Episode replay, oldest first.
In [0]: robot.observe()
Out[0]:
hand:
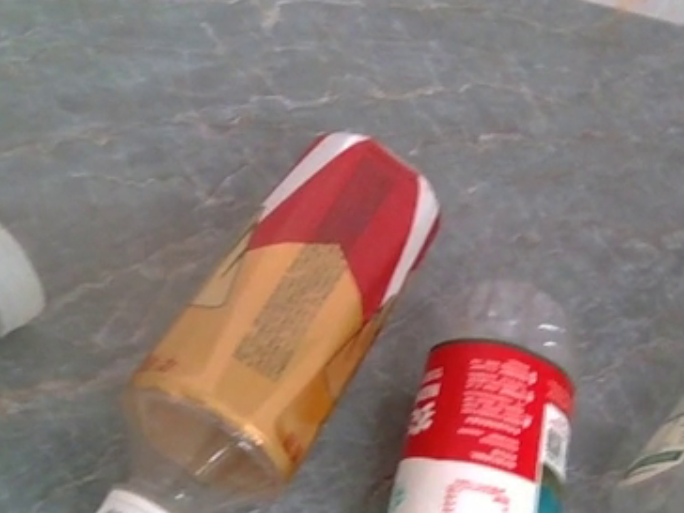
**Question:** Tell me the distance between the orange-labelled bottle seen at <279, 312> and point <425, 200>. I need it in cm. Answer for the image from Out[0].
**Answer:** 8.6

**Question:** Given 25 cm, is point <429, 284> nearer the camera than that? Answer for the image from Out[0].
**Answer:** No

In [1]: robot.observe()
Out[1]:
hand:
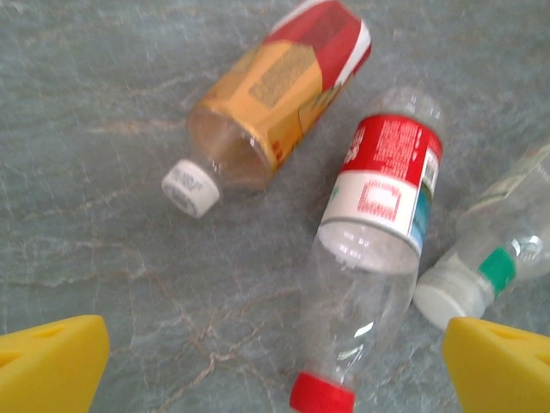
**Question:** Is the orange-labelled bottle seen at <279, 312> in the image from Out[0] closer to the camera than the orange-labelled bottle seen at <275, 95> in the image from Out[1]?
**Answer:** No

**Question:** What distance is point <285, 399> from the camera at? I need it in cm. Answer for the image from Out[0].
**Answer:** 23.7

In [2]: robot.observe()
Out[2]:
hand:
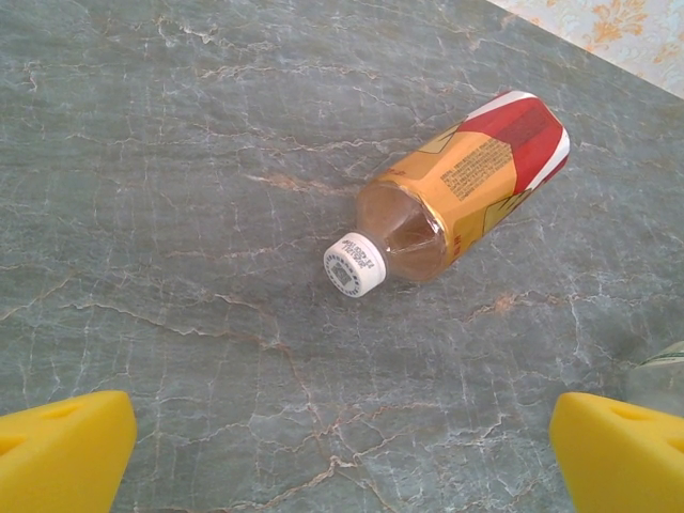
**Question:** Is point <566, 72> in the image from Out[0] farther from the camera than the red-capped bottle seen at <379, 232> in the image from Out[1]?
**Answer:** Yes

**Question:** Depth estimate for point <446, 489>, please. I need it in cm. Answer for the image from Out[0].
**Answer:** 25.0

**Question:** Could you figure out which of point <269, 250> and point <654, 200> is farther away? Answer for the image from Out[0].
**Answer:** point <654, 200>

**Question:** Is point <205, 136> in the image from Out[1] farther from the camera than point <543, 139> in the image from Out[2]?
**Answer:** No

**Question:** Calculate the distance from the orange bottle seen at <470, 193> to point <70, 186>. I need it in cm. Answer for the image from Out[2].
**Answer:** 21.1

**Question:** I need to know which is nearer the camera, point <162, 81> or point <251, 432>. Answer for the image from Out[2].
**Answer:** point <251, 432>

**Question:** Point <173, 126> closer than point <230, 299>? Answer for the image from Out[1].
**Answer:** No

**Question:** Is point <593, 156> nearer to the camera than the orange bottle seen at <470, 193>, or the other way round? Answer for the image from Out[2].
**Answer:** orange bottle seen at <470, 193>

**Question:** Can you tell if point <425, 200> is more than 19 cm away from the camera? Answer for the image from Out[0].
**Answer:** Yes

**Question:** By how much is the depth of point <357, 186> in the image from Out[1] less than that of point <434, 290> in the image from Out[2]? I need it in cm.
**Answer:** 6.2

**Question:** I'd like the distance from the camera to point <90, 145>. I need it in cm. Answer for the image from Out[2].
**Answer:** 23.2

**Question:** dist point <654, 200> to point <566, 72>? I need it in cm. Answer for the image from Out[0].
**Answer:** 10.7

